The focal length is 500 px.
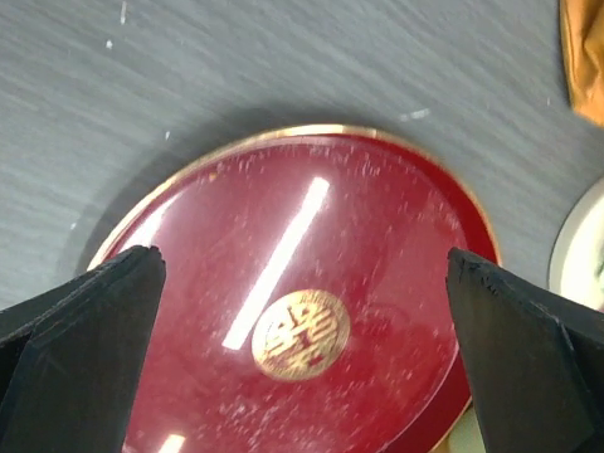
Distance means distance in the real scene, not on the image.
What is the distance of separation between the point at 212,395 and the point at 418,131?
22.7 centimetres

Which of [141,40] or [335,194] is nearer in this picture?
[141,40]

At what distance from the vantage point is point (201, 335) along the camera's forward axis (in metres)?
0.323

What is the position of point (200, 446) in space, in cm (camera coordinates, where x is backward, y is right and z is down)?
(-35.1, -7.0, 15.2)

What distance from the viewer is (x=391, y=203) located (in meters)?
0.337

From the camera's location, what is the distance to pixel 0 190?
0.860 ft

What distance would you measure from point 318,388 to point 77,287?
28.5 cm

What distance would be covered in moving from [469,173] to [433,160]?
61 mm

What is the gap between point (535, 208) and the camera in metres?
0.385

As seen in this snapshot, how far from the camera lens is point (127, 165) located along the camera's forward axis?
0.913 ft

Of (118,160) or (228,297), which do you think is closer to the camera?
(118,160)

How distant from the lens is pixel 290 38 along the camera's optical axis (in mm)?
283

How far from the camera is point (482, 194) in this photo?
364 mm

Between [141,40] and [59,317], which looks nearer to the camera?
[59,317]

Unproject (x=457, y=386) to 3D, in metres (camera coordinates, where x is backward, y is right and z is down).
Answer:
(-0.398, 0.125, 0.128)

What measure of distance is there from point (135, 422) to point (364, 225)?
19.8cm

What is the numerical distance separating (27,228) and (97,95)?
0.083m

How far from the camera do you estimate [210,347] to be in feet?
1.077

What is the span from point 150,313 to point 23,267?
176 millimetres

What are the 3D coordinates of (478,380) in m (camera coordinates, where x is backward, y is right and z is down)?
(-0.124, 0.044, 0.039)

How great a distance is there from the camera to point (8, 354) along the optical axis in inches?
3.01

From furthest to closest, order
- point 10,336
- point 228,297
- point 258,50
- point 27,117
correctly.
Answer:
point 228,297 → point 258,50 → point 27,117 → point 10,336

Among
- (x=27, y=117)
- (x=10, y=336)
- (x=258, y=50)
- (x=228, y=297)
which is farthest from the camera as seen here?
(x=228, y=297)
